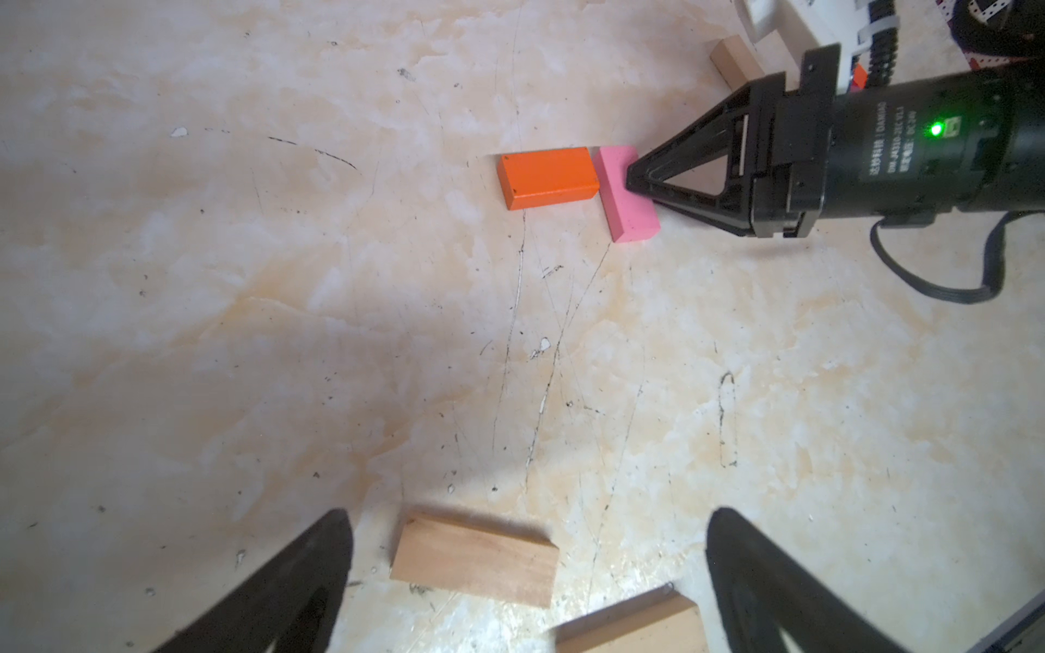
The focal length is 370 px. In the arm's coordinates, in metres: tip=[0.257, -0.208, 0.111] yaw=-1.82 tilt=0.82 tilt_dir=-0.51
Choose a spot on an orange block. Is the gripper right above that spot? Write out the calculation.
Orange block: at (546, 178)
Going straight down, the gripper lands at: (476, 491)
Error right in the image ≈ 0.033 m
Error up in the image ≈ 0.169 m
Image right, in the arm's axes = (cos(yaw), sin(yaw)) = (cos(-1.82), sin(-1.82)) = (-0.247, -0.969)
Image up, in the arm's axes = (-sin(yaw), cos(yaw)) = (0.969, -0.247)
Move = error right × image right + error up × image up = 0.033 × (-0.247, -0.969) + 0.169 × (0.969, -0.247) = (0.156, -0.074) m
Target = tip + move = (0.257, -0.208) + (0.156, -0.074) = (0.413, -0.282) m
Length of the move = √(0.156² + (-0.074)²) = 0.173 m
Lined up (within 0.02 m)? 0.173 ≥ 0.02, so no
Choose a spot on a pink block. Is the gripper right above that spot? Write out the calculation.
Pink block: at (633, 221)
Going straight down, the gripper lands at: (476, 491)
Error right in the image ≈ 0.093 m
Error up in the image ≈ 0.151 m
Image right, in the arm's axes = (cos(yaw), sin(yaw)) = (cos(-1.82), sin(-1.82)) = (-0.247, -0.969)
Image up, in the arm's axes = (-sin(yaw), cos(yaw)) = (0.969, -0.247)
Move = error right × image right + error up × image up = 0.093 × (-0.247, -0.969) + 0.151 × (0.969, -0.247) = (0.123, -0.127) m
Target = tip + move = (0.257, -0.208) + (0.123, -0.127) = (0.380, -0.335) m
Length of the move = √(0.123² + (-0.127)²) = 0.177 m
Lined up (within 0.02 m)? 0.177 ≥ 0.02, so no
